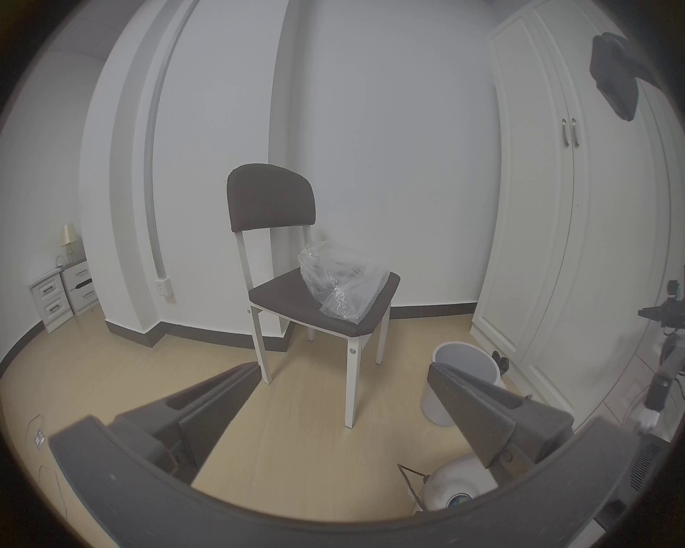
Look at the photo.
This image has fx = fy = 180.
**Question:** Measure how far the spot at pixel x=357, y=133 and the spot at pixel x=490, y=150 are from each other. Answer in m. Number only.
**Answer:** 0.808

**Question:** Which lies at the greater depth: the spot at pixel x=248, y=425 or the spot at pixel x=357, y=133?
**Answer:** spot at pixel x=357, y=133

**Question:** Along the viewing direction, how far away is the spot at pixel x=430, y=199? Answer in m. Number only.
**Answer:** 0.894

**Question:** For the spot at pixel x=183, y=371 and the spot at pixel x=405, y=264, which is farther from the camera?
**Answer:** spot at pixel x=405, y=264

